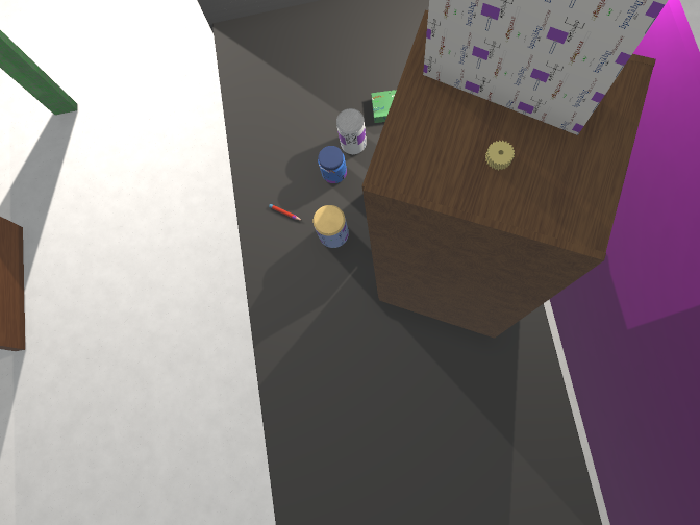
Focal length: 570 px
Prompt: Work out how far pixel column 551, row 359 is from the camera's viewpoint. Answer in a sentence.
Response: The z-distance from the camera to pixel column 551, row 359 is 1.30 meters.

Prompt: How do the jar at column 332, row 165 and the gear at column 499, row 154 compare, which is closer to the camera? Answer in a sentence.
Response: Out of the jar at column 332, row 165 and the gear at column 499, row 154, closest to the camera is the gear.

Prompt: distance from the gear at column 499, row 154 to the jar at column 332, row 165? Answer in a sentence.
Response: The gear at column 499, row 154 and the jar at column 332, row 165 sit about 0.74 meters from each other.

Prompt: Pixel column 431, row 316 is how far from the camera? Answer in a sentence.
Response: The camera's distance to pixel column 431, row 316 comes out to 1.32 meters.

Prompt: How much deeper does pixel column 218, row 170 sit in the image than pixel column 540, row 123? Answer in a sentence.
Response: The distance from the camera to pixel column 218, row 170 minus the distance to pixel column 540, row 123 comes out to 1.57 meters.

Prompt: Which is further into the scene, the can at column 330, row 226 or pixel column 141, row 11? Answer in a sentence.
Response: Of the can at column 330, row 226 and pixel column 141, row 11, the more distant from the viewpoint is pixel column 141, row 11.

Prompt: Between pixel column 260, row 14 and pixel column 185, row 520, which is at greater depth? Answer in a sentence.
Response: Looking at pixel column 260, row 14 and pixel column 185, row 520, the one further back is pixel column 185, row 520.

